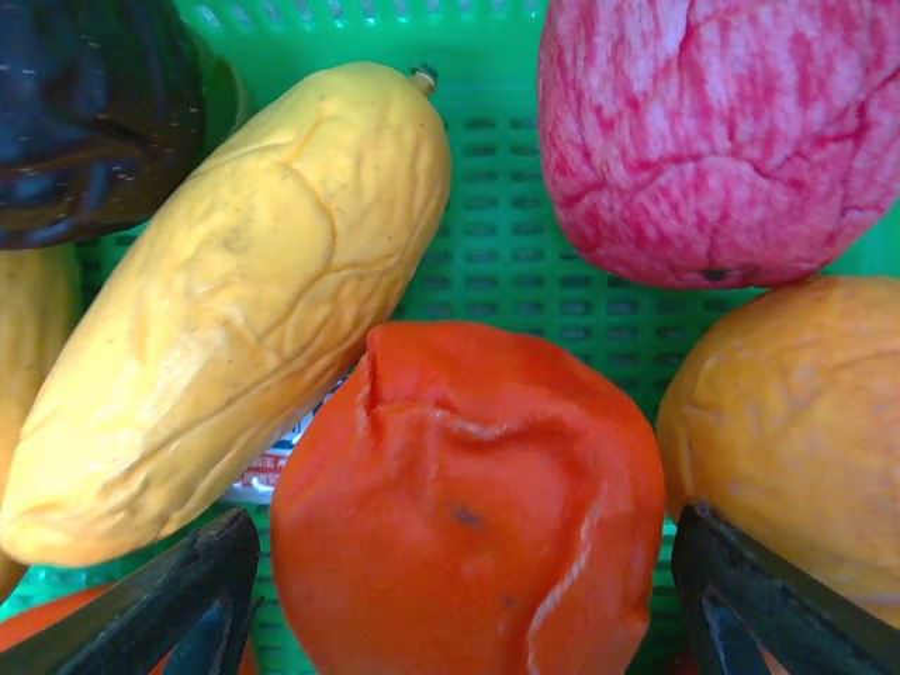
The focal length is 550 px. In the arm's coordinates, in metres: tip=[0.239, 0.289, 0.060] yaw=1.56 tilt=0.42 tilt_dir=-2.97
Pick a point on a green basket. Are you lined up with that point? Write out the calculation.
Green basket: pixel (501, 267)
Going straight down, the gripper lands at: (467, 539)
Gap right in the image ≈ 0.004 m
Gap up in the image ≈ 0.051 m
Image right, in the arm's axes = (cos(yaw), sin(yaw)) = (cos(1.56), sin(1.56)) = (0.011, 1.000)
Image up, in the arm's axes = (-sin(yaw), cos(yaw)) = (-1.000, 0.011)
Move = gap right × image right + gap up × image up = 0.004 × (0.011, 1.000) + 0.051 × (-1.000, 0.011) = (-0.051, 0.005) m
Goal = tip + move = (0.239, 0.289) + (-0.051, 0.005) = (0.188, 0.294) m
Length of the move = √((-0.051)² + 0.005²) = 0.051 m
Lined up (within 0.02 m)? 0.051 ≥ 0.02, so no
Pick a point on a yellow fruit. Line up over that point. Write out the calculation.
Yellow fruit: pixel (245, 301)
Going straight down, the gripper lands at: (467, 539)
Gap right in the image ≈ -0.039 m
Gap up in the image ≈ 0.042 m
Image right, in the arm's axes = (cos(yaw), sin(yaw)) = (cos(1.56), sin(1.56)) = (0.011, 1.000)
Image up, in the arm's axes = (-sin(yaw), cos(yaw)) = (-1.000, 0.011)
Move = gap right × image right + gap up × image up = -0.039 × (0.011, 1.000) + 0.042 × (-1.000, 0.011) = (-0.042, -0.039) m
Goal = tip + move = (0.239, 0.289) + (-0.042, -0.039) = (0.197, 0.250) m
Length of the move = √((-0.042)² + (-0.039)²) = 0.057 m
Already lined up (within 0.02 m)? 0.057 ≥ 0.02, so no
